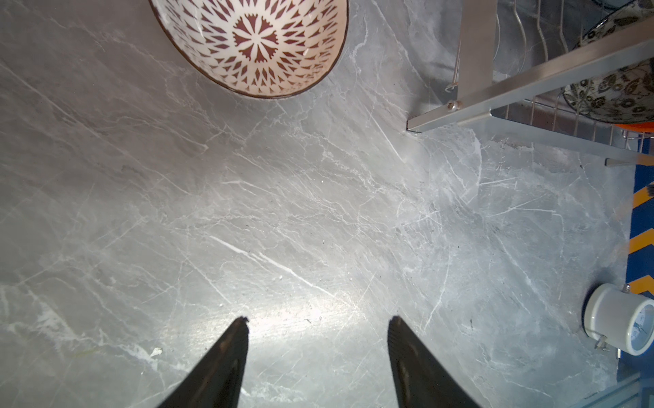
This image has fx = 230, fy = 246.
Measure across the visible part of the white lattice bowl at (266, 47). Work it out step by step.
Real size ≈ 9.6 cm
Opposite edges: (177, 48), (341, 48)
Size in the image = 341 - 177 = 164 px
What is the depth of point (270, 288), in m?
0.201
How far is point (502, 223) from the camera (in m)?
0.291
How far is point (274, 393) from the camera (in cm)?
20.7
